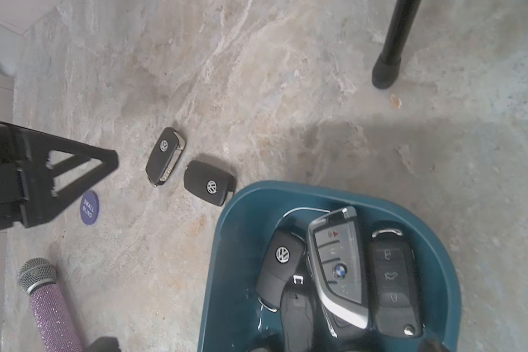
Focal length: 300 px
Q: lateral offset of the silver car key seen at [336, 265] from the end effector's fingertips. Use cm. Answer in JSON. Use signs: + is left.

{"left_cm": -5.1}

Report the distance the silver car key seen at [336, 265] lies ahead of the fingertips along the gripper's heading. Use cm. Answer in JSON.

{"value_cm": 11.0}

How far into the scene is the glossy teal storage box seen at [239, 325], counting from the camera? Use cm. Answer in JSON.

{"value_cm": 27.6}

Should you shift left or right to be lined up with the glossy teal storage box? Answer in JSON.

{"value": "left"}

